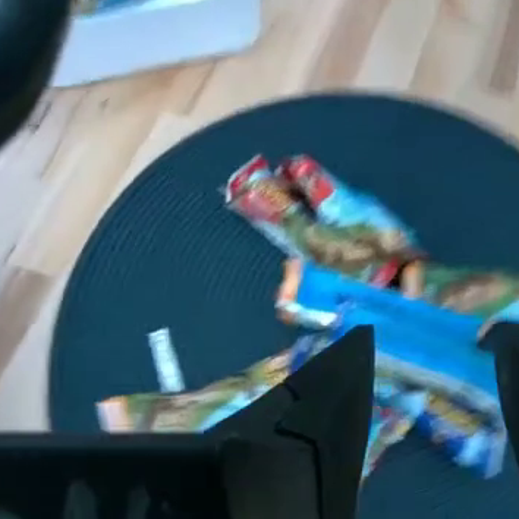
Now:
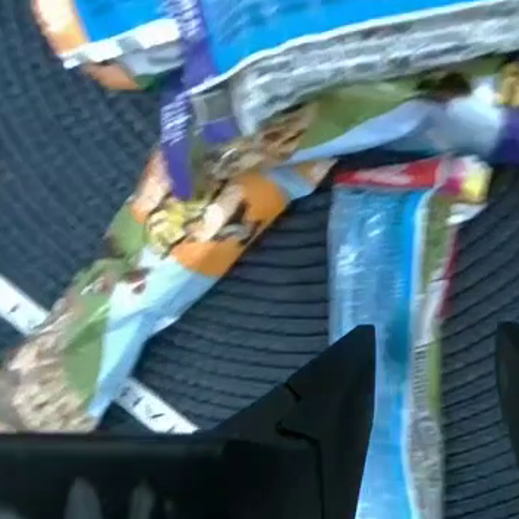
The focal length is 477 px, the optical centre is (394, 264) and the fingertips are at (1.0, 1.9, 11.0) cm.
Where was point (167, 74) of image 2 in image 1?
[309, 328]
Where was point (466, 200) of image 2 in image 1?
[397, 433]
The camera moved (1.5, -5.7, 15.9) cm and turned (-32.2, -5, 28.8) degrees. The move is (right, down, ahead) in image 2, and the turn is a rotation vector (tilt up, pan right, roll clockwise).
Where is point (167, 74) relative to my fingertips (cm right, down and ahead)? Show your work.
Match in image 1: (309, 328)
Lens distortion: small
With the camera's turn undone = (309, 328) rotated by (32.2, 5, -28.8) degrees = (320, 85)
Parallax in x = 320 - 167 = 153 px
Pixels from centre = 320 - 394 = -74 px
Depth = (focal length × move right - pixels from centre × move ahead) / parallax = (477 × 1.5 - (-74) × 15.9) / 153 = (715.5 - (-1176.6)) / 153 = 1892.1 / 153 = 12.4 cm
Right of the camera = (x - centre x) × depth / focal length = (167 - 394) × 12.4 / 477 = -5.9 cm
Down from the camera = (y - centre y) × depth / focal length = (74 - 264) × 12.4 / 477 = -4.9 cm
Offset = (right, down, depth) - fingertips = (-5.9, -4.9, 12.4) - (1.0, 1.9, 11.0) = (-6.9, -6.8, 1.4) cm
Would the fingertips close on that exact spot? no
